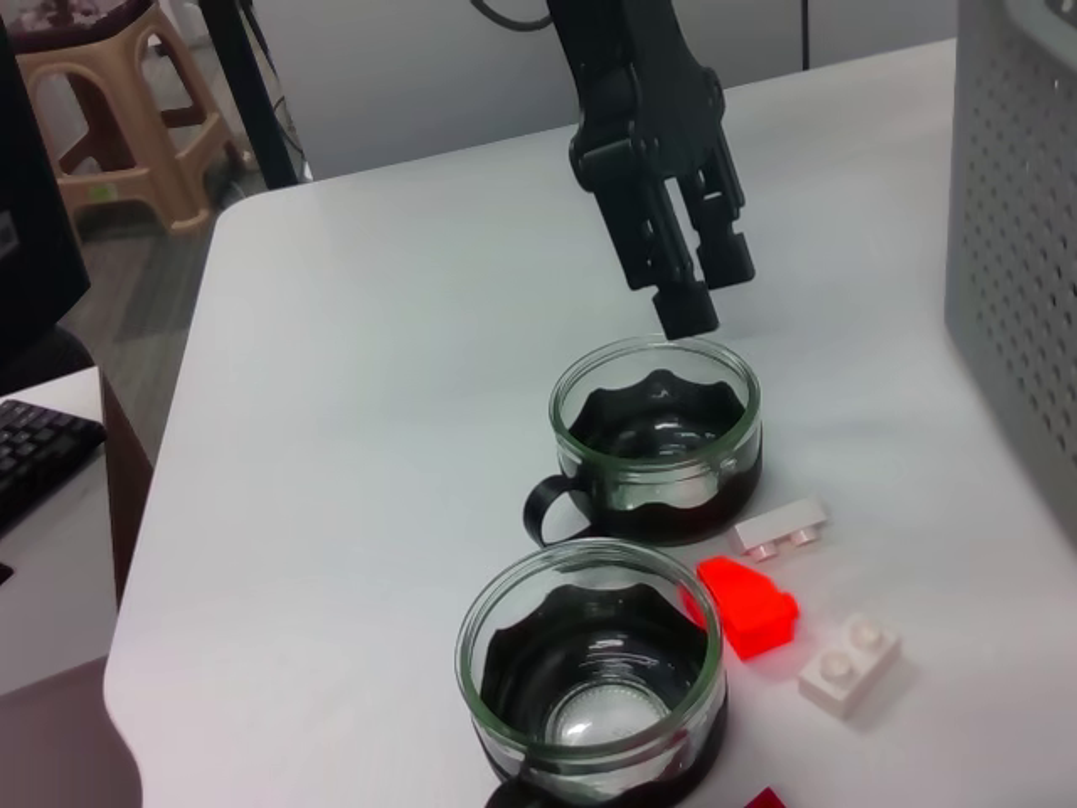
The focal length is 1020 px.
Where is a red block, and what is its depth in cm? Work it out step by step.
Location: (758, 613)
Edge pixels: (735, 562), (773, 647)
Apparent size = √((773 - 735)² + (647 - 562)²) = 93 px
Real size ≈ 3.0 cm
Depth = focal length × real size / apparent size = 1020 × 3.0 / 93 = 32.9 cm
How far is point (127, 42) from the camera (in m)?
2.13
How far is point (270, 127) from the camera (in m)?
1.18
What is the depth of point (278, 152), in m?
1.20
